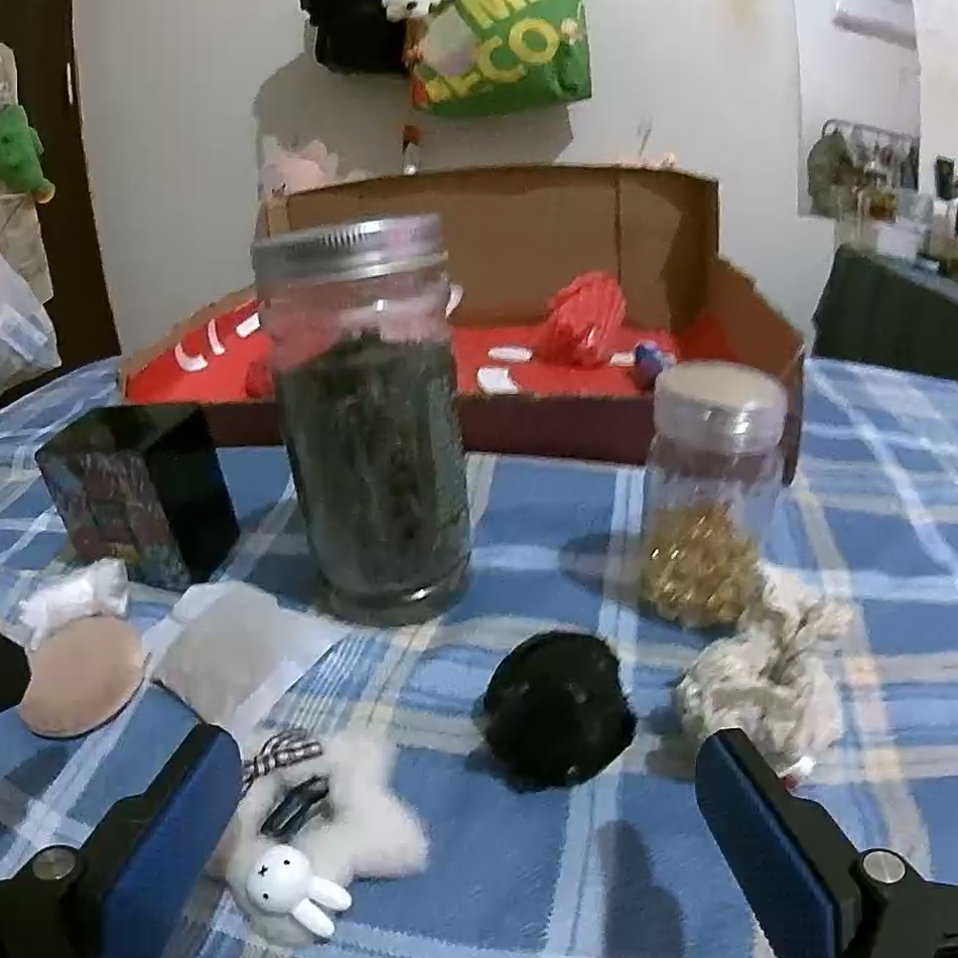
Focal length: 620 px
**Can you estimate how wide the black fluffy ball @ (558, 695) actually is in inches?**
1.4

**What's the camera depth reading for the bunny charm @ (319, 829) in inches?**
5.2

